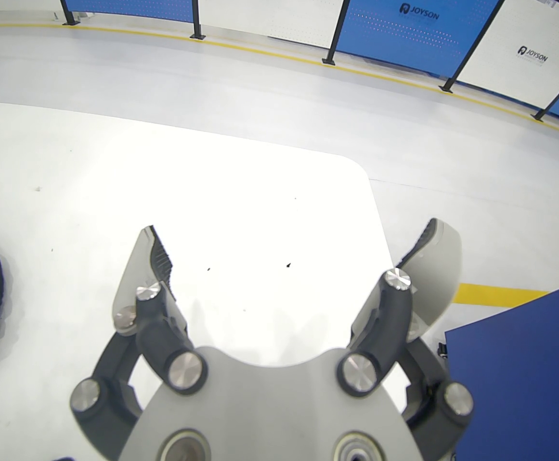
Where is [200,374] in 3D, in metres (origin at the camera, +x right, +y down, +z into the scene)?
(-0.020, 0.036, 0.059)

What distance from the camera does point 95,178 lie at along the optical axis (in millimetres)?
305

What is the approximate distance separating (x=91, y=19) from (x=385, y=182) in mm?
3451

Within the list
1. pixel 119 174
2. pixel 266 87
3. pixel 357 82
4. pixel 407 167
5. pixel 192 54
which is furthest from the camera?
pixel 357 82

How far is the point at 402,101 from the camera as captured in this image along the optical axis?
214.8 centimetres

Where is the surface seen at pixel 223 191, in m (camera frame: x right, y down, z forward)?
(-0.085, -0.056, 0.331)

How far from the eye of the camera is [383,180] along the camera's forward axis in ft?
4.665

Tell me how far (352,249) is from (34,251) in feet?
1.203

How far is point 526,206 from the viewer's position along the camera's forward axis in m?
1.536

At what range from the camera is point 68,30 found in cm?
201.5

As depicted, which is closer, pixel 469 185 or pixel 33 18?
pixel 469 185

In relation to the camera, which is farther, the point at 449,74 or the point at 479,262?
the point at 449,74

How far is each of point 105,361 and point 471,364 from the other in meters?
1.036

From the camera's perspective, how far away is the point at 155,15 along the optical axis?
2077mm

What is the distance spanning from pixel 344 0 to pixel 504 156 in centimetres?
205.7

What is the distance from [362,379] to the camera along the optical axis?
58 mm

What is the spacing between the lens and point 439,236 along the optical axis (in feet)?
0.278

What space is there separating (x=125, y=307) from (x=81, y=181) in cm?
31.6

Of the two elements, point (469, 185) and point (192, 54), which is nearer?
point (469, 185)

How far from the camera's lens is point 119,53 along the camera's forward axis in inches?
72.48

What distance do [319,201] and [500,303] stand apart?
1320mm

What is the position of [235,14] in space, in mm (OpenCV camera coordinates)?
(-450, -2152, 2078)

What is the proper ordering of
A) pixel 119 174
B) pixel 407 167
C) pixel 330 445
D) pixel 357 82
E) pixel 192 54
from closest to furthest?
pixel 330 445 < pixel 119 174 < pixel 407 167 < pixel 192 54 < pixel 357 82
